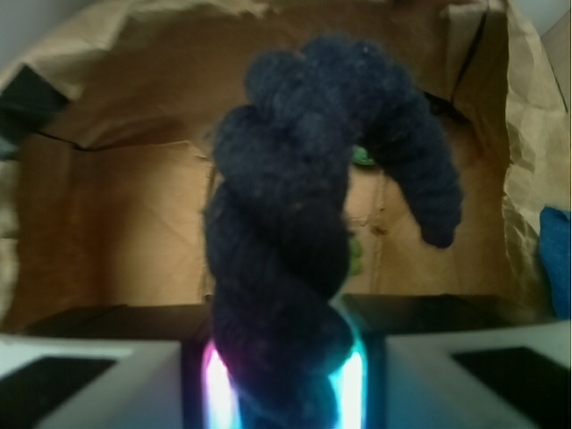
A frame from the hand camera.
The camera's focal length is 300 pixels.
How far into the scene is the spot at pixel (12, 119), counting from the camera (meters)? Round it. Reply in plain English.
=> Seen from the camera, the spot at pixel (12, 119) lies at a depth of 0.10 m.
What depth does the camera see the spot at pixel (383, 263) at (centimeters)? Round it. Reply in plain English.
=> The camera sees the spot at pixel (383, 263) at a depth of 19 cm.
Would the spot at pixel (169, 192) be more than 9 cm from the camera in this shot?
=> yes
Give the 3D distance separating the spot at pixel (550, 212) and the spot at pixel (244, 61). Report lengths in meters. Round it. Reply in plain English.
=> Taking depth into account, the spot at pixel (550, 212) and the spot at pixel (244, 61) are 0.16 m apart.
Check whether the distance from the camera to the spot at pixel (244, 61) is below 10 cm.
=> no
